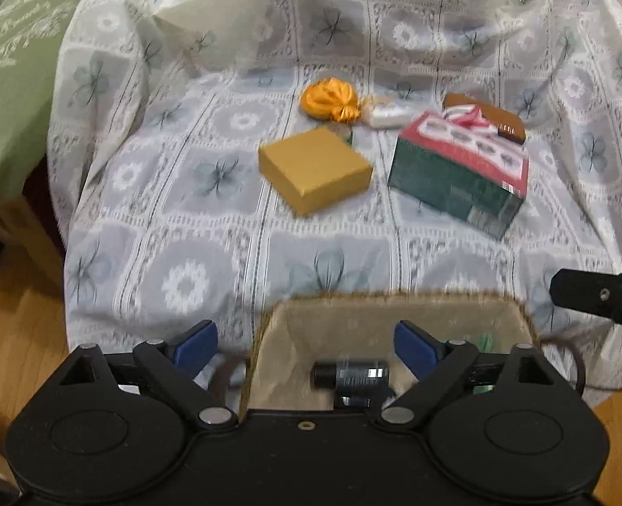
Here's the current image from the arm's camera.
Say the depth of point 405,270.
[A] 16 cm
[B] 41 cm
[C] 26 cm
[C]
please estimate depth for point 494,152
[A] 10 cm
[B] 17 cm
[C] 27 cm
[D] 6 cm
[C]
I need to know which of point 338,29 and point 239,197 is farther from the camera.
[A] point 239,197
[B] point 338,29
[B]
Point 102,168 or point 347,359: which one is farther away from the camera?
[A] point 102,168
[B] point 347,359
[A]
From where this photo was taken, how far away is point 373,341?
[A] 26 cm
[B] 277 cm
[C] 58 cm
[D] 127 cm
[A]
